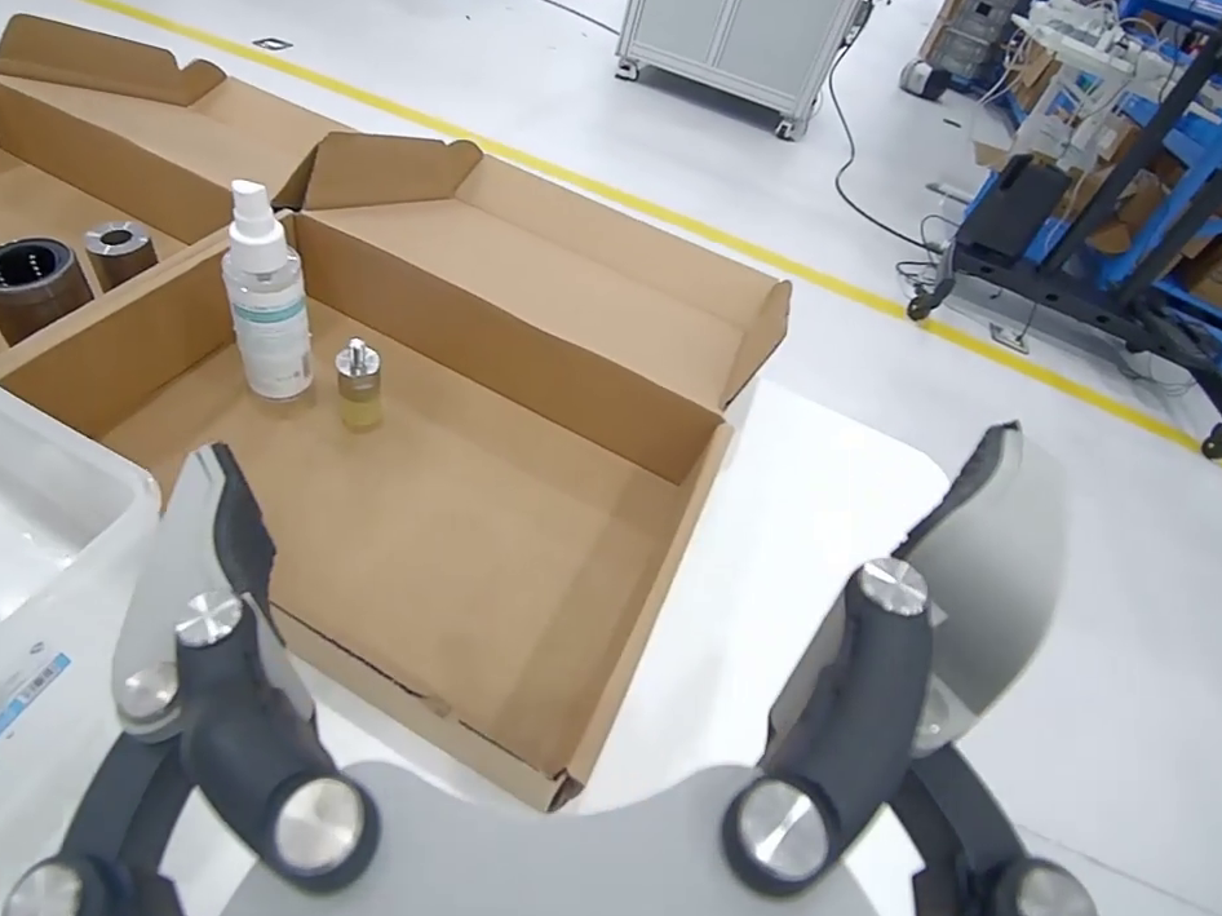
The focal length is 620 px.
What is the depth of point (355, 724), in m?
0.276
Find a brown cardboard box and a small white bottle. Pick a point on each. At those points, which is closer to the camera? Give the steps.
Brown cardboard box: at (75, 132), depth ≈ 45.4 cm
Small white bottle: at (258, 265), depth ≈ 32.1 cm
Compare the depths: 32.1 < 45.4
Closer to the camera: small white bottle
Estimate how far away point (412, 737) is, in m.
0.274
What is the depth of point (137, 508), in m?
0.227
